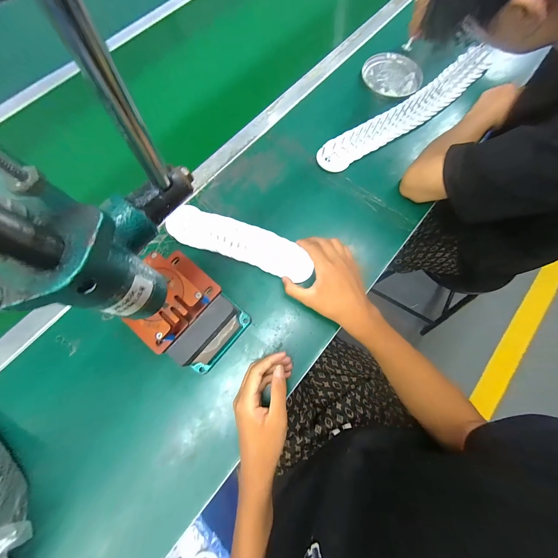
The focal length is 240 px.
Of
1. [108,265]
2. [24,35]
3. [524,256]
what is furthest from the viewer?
[24,35]

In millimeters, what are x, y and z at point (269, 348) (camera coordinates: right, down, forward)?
(-15, 106, 369)

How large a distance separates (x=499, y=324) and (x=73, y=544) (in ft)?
5.12

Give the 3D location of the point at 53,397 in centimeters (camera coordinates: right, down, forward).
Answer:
(-33.3, 17.5, 35.5)

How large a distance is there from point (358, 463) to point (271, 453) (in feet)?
0.43

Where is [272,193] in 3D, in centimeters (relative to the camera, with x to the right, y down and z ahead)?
(-1.1, -15.7, 44.1)

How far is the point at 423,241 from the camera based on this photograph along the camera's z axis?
613mm

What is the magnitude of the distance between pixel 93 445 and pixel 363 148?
2.244ft

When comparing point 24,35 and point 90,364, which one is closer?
point 90,364

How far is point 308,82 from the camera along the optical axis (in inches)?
20.90

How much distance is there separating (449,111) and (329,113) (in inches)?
10.38

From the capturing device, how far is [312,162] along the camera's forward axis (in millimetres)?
458

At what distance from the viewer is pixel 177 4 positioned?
63.1 centimetres

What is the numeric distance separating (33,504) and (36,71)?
1.47 meters

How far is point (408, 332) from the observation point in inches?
44.02

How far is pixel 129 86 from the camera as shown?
733 millimetres

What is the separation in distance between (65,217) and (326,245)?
0.30 metres

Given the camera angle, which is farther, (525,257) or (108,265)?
(525,257)

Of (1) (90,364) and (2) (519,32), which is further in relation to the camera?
(1) (90,364)

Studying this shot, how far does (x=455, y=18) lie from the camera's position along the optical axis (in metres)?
0.28

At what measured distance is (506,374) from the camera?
1.07 meters

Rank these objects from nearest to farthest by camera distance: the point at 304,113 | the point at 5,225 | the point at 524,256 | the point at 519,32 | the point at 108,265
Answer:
the point at 5,225 < the point at 108,265 < the point at 519,32 < the point at 304,113 < the point at 524,256

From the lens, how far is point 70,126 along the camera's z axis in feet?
1.79
